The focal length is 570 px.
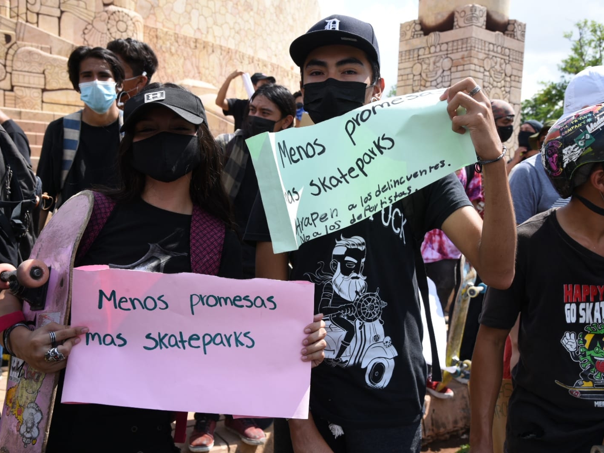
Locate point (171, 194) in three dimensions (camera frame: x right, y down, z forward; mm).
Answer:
(-446, -110, 1943)

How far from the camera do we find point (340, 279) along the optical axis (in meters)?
1.68

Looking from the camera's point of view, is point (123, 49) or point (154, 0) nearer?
point (123, 49)

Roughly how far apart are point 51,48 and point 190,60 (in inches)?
287

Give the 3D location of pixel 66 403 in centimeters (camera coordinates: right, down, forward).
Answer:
(-72, 54, 174)

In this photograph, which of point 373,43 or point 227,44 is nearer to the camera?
point 373,43

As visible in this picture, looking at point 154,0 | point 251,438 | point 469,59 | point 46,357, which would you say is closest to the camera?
point 46,357

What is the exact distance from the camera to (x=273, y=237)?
1.60m

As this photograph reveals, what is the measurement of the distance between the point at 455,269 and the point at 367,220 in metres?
2.96

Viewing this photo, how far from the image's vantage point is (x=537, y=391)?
6.12 feet

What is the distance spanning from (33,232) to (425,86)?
1380 cm

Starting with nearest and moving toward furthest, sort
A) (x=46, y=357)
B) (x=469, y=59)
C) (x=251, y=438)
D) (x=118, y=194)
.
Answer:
(x=46, y=357), (x=118, y=194), (x=251, y=438), (x=469, y=59)

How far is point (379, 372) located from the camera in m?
1.65

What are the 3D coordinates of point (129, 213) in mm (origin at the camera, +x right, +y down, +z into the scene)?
(-554, -40, 1818)

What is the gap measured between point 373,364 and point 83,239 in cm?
95

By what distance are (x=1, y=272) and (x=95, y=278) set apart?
0.27 m

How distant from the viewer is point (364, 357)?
1.65m

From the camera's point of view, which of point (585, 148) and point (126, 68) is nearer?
point (585, 148)

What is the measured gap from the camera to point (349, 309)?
1672 mm

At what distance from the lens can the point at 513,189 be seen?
317 centimetres

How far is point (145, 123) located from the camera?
1.87 m

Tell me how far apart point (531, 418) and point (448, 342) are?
90.4 inches

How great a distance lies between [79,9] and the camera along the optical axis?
500 inches
